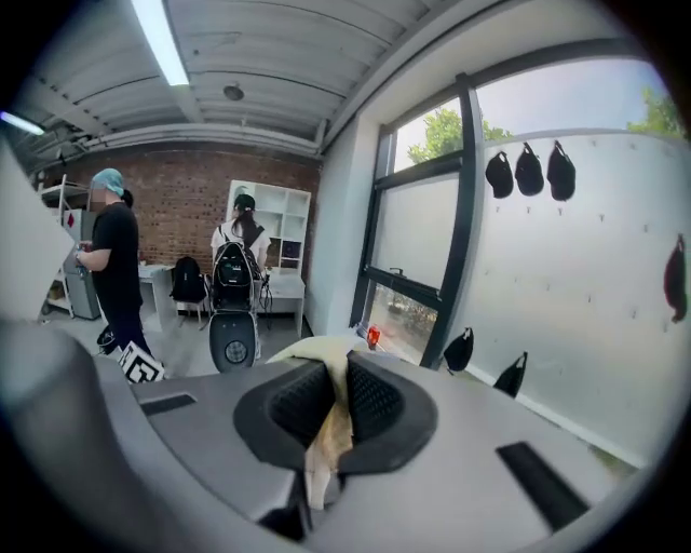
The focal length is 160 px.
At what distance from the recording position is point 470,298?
29.14 inches

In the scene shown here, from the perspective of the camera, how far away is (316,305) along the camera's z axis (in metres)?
1.99

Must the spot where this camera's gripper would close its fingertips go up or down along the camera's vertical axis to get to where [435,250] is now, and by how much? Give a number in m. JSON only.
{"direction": "up", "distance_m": 0.196}

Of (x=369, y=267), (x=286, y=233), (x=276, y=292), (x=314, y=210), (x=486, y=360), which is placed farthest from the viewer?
(x=314, y=210)

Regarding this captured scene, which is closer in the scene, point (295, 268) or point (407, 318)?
point (407, 318)

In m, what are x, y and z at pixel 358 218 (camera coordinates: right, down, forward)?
(0.156, -0.512, 1.491)

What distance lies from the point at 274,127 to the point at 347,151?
1405 mm

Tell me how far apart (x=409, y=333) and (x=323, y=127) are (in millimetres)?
2562

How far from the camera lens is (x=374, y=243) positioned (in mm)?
1517

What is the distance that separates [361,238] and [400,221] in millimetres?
424

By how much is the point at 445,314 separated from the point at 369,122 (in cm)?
184.5

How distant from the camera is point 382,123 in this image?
4.340 feet

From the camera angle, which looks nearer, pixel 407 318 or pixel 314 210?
pixel 407 318

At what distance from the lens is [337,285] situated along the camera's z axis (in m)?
1.56

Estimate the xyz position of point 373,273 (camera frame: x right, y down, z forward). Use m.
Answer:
(0.274, 0.006, 1.450)

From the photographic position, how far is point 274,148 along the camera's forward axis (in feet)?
6.24

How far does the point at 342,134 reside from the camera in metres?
1.62

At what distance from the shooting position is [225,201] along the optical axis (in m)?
1.87

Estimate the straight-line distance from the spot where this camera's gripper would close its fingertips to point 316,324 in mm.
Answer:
1936

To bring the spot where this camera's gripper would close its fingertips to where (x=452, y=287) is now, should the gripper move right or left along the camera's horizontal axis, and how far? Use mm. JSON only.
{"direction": "right", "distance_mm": 586}

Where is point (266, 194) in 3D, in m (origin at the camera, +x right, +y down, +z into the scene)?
(-0.976, -1.002, 1.872)

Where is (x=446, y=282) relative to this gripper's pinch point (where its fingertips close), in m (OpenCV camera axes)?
(0.571, -0.003, 0.693)

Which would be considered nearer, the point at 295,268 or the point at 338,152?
the point at 338,152

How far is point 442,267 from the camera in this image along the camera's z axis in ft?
2.89

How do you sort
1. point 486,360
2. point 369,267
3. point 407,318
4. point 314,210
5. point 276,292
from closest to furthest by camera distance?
point 486,360
point 407,318
point 369,267
point 276,292
point 314,210

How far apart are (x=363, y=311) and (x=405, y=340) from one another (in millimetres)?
618

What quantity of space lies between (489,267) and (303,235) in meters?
2.01
